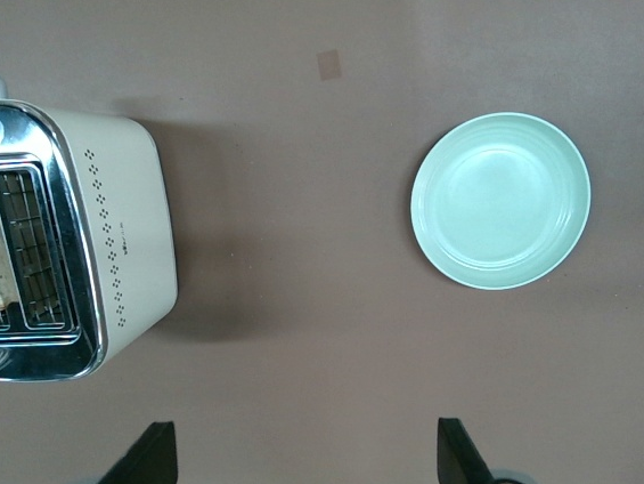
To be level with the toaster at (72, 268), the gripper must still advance 22.0 cm.
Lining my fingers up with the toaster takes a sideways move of 22.0 cm to the left.
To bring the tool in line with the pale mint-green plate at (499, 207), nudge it right.
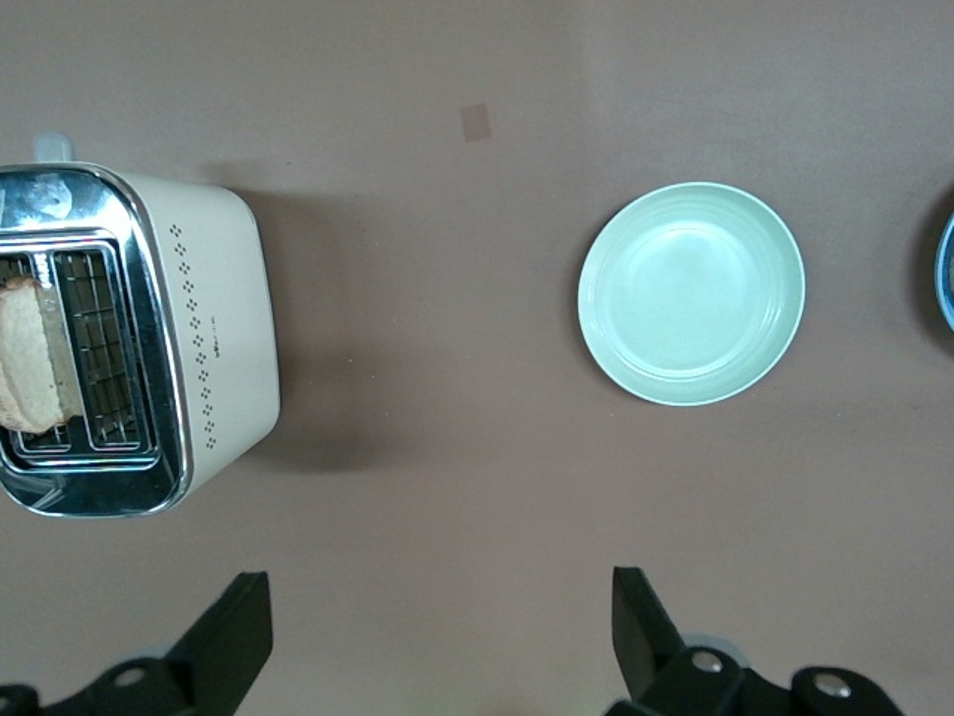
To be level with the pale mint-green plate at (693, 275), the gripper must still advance 37.2 cm.
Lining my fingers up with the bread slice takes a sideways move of 28.6 cm to the left.
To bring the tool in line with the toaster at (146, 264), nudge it left.
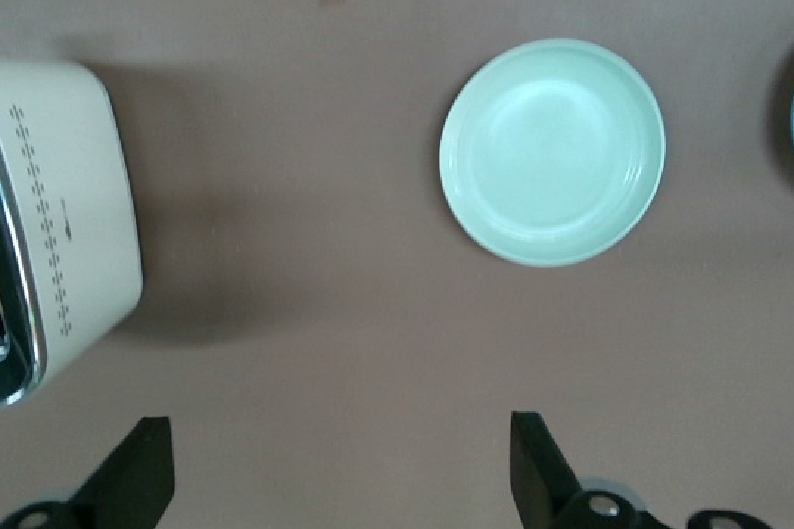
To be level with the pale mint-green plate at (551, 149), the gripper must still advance 36.5 cm.
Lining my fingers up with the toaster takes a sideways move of 23.2 cm to the left.
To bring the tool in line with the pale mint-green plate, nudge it right.
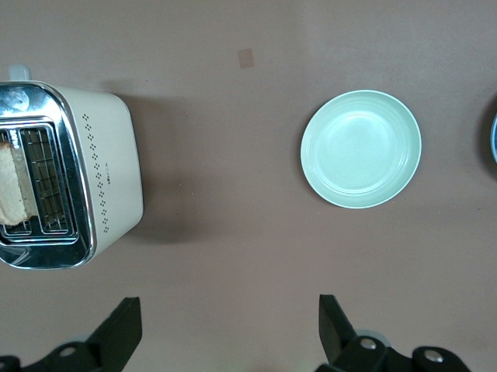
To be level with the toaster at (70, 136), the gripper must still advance 21.5 cm.
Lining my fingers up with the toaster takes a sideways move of 21.4 cm to the left.
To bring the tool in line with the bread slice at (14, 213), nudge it left.
